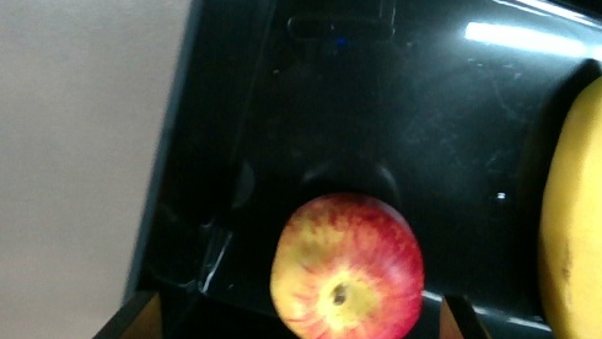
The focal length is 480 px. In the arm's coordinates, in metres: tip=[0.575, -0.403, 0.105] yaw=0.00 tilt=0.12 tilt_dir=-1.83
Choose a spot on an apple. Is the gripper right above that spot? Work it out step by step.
Apple: pixel (347, 281)
Going straight down, the gripper lands at: (309, 264)
Offset right in the picture ≈ 0.016 m
Offset up in the picture ≈ -0.009 m
Picture right, in the arm's axes = (cos(yaw), sin(yaw)) = (cos(0.00), sin(0.00)) = (1.000, 0.000)
Picture up, in the arm's axes = (-sin(yaw), cos(yaw)) = (0.000, 1.000)
Move = offset right × picture right + offset up × picture up = 0.016 × (1.000, 0.000) + (-0.009) × (0.000, 1.000) = (0.016, -0.009) m
New position = tip + move = (0.575, -0.403) + (0.016, -0.009) = (0.591, -0.412) m
Length of the move = √(0.016² + (-0.009)²) = 0.018 m
Lined up (within 0.02 m)? 0.018 < 0.02, so yes
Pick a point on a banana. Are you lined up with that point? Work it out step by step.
Banana: pixel (601, 157)
Going straight down, the gripper lands at: (309, 264)
Offset right in the picture ≈ 0.135 m
Offset up in the picture ≈ 0.038 m
Picture right, in the arm's axes = (cos(yaw), sin(yaw)) = (cos(0.00), sin(0.00)) = (1.000, 0.000)
Picture up, in the arm's axes = (-sin(yaw), cos(yaw)) = (0.000, 1.000)
Move = offset right × picture right + offset up × picture up = 0.135 × (1.000, 0.000) + 0.038 × (0.000, 1.000) = (0.135, 0.038) m
New position = tip + move = (0.575, -0.403) + (0.135, 0.038) = (0.710, -0.365) m
Length of the move = √(0.135² + 0.038²) = 0.140 m
Lined up (within 0.02 m)? 0.140 ≥ 0.02, so no
